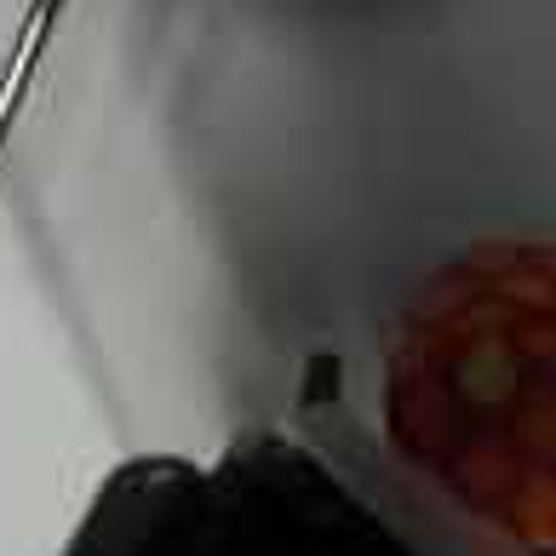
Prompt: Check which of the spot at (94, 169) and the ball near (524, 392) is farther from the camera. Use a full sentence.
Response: Depth comparison of the spot at (94, 169) and the ball near (524, 392): the farther is the spot at (94, 169).

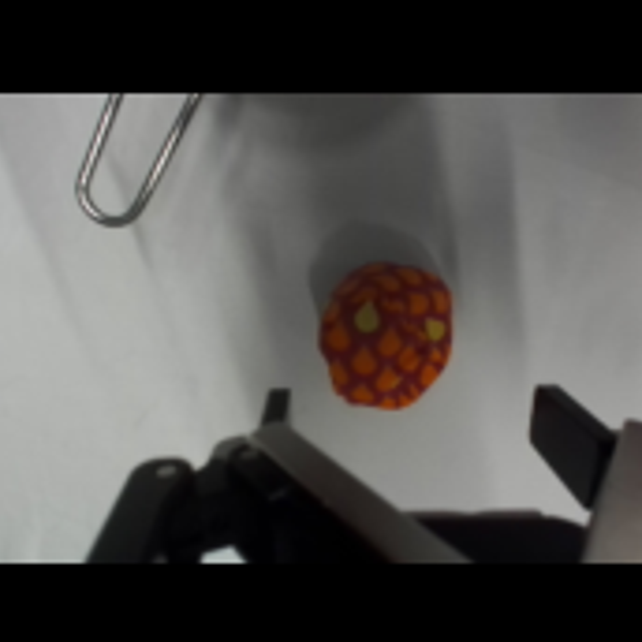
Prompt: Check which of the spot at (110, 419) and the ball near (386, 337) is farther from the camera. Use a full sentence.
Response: Depth comparison of the spot at (110, 419) and the ball near (386, 337): the farther is the spot at (110, 419).

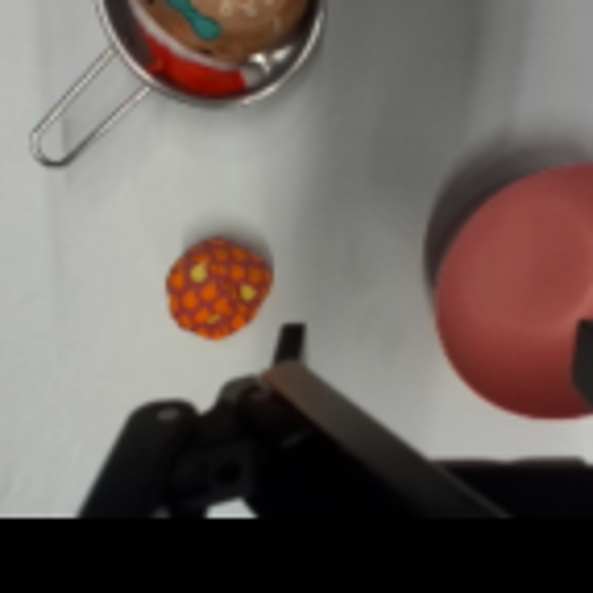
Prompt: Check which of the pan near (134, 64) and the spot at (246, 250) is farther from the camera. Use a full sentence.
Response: Depth comparison of the pan near (134, 64) and the spot at (246, 250): the farther is the spot at (246, 250).

